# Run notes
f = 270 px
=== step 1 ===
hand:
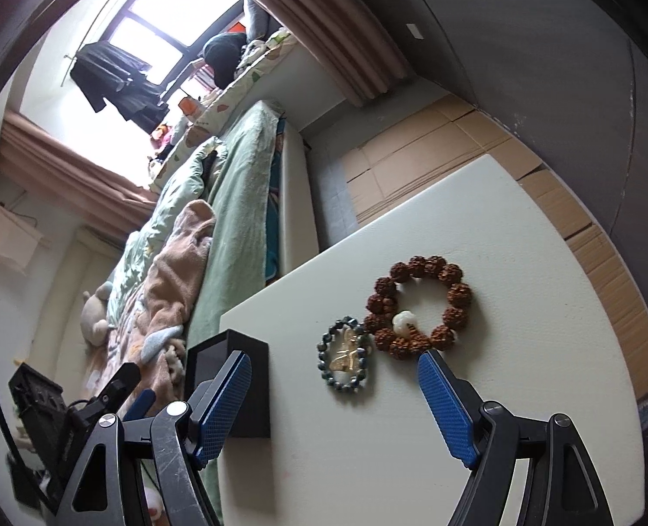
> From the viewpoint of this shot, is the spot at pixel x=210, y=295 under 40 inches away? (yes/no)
Yes.
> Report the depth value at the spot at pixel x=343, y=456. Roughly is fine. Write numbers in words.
Seven inches.
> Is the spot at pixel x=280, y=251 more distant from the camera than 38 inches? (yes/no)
No.
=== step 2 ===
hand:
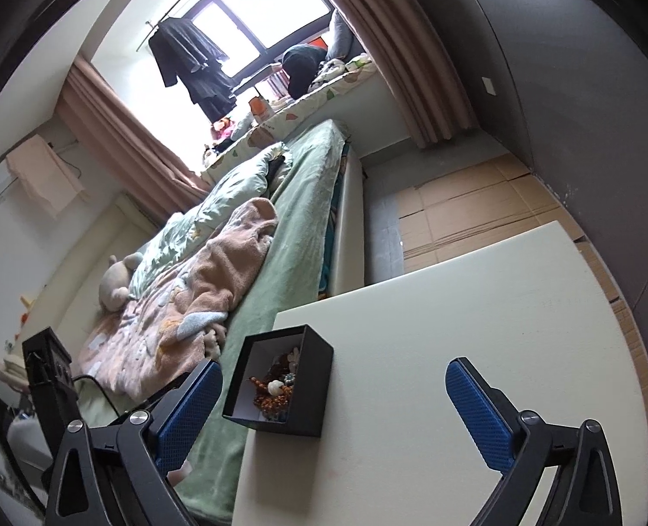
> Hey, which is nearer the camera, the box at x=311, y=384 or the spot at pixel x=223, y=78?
The box at x=311, y=384.
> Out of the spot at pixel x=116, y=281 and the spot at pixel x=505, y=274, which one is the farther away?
The spot at pixel x=116, y=281.
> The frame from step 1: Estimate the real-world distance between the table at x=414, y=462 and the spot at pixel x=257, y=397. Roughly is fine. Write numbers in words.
Seven inches.
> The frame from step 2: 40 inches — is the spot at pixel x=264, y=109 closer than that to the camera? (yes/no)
No.
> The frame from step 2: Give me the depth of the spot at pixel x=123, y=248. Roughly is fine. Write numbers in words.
Seventy-five inches.
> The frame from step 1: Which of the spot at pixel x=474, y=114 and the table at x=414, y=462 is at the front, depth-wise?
The table at x=414, y=462.
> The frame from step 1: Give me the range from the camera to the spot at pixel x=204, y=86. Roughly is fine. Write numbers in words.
Seventy-one inches.
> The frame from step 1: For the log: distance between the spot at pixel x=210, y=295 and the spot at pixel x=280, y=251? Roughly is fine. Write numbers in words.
Eleven inches.
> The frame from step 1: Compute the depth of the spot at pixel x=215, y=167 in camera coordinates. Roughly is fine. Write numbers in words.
Thirty-five inches.
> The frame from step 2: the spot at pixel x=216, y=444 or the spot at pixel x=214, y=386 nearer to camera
The spot at pixel x=214, y=386.
